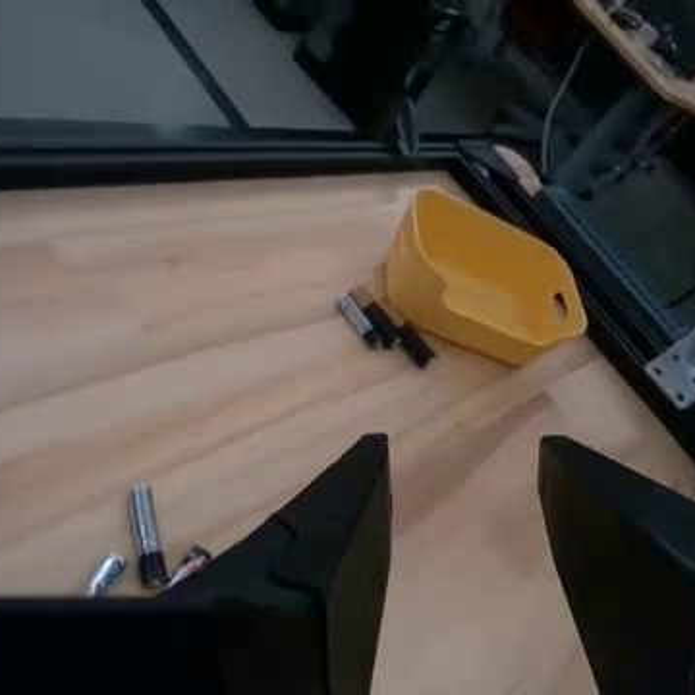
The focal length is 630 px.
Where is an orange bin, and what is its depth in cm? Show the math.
Pixel: (483, 290)
Edge pixels: (394, 244), (583, 328)
Apparent size = sqrt((583 - 394)^2 + (328 - 244)^2) = 207 px
True size ≈ 15.8 cm
Depth = focal length * true size / apparent size = 630 * 15.8 / 207 = 48.1 cm
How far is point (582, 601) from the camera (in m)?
0.09
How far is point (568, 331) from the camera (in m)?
0.48
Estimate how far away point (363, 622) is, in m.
0.08
